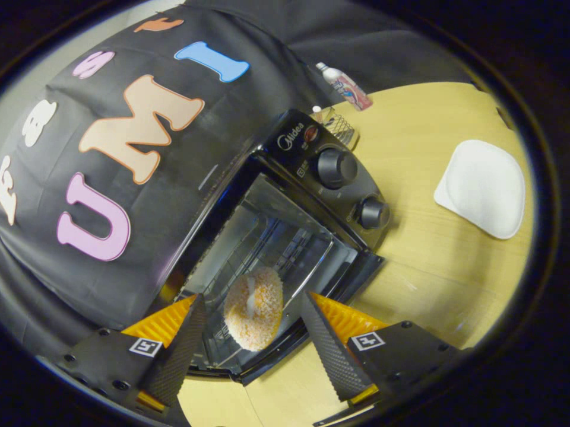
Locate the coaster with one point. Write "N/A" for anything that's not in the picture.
N/A
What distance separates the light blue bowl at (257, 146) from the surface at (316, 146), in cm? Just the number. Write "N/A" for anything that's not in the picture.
N/A
Give the pixel coordinates of the open toaster oven door. Write "N/A" for anything that's not in the picture.
(284, 338)
